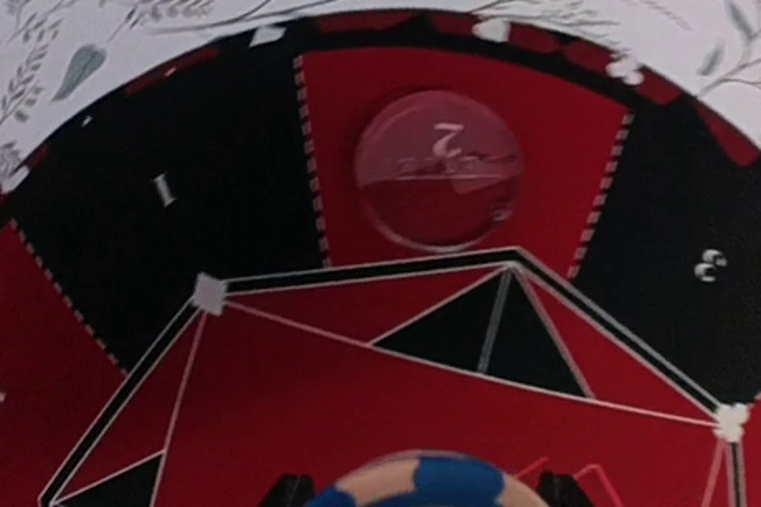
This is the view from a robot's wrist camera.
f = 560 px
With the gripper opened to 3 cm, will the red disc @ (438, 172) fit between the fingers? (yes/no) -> No.
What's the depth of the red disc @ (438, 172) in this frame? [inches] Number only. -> 8.0
